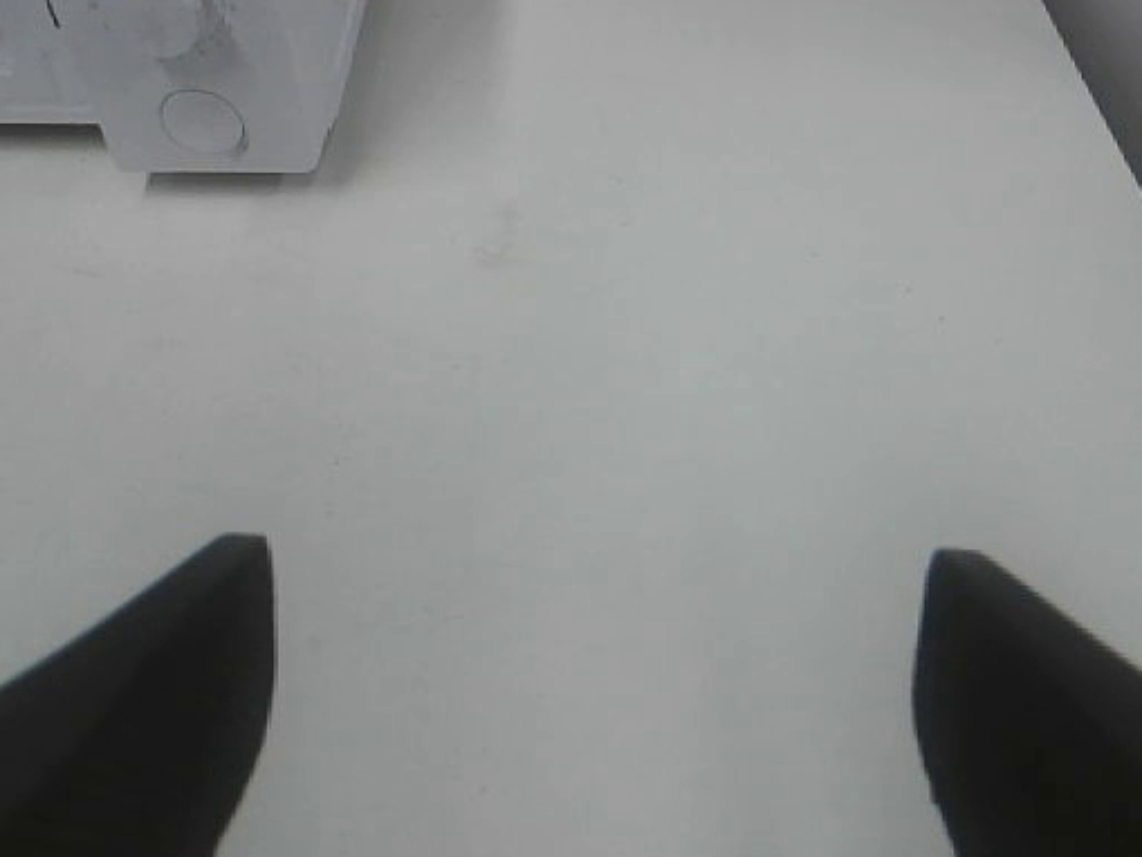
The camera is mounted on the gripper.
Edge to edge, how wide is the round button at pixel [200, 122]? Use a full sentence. The real-world width of the round button at pixel [200, 122] is close to 1.4 in.
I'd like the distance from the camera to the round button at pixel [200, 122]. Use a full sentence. Along the camera's viewing axis, the round button at pixel [200, 122] is 19.6 in out.
